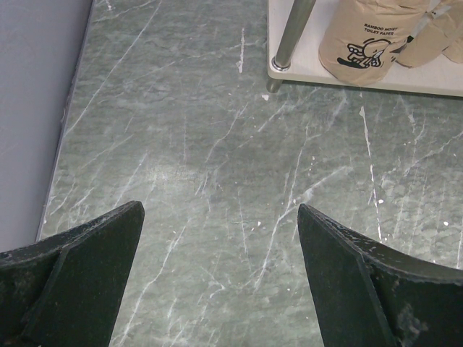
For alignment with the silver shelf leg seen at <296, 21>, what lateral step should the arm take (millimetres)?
80 millimetres to the right
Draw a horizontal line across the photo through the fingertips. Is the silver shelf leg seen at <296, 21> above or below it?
above
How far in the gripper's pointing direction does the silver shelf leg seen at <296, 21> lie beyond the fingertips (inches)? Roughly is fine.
~12 inches
